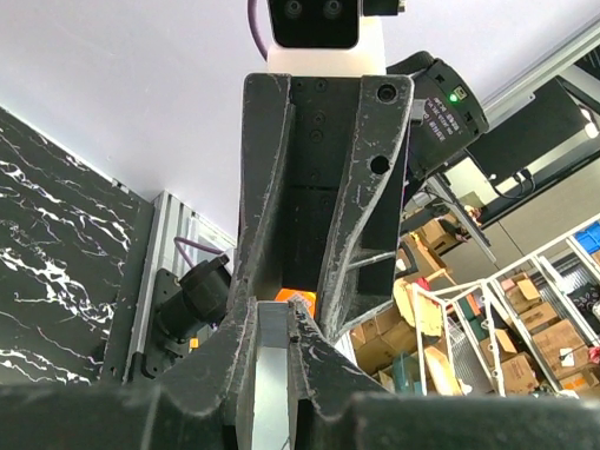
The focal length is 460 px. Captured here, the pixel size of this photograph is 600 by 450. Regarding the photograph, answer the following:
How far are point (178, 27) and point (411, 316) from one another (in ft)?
9.242

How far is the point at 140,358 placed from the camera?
57.6 centimetres

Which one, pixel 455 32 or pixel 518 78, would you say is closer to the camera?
pixel 455 32

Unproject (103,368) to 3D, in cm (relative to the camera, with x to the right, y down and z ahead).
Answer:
(-23.9, 17.3, 53.5)

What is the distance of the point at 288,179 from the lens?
0.211 metres

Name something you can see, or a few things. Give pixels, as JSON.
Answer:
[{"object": "strip", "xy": [271, 434]}]

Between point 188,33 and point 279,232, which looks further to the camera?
point 188,33

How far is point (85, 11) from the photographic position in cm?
66.0

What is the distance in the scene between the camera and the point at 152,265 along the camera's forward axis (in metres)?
0.715

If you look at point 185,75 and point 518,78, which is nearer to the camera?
point 185,75

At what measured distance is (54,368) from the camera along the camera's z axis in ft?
1.590

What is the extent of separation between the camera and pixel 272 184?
0.189 m

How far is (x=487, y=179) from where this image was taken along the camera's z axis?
103.4 cm

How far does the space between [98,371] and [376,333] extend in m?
2.809

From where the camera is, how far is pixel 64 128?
0.747 meters

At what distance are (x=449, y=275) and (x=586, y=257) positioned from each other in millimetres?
1158

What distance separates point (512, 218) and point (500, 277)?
68.6cm

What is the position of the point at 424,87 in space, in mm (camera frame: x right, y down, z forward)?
(72, -79, 273)
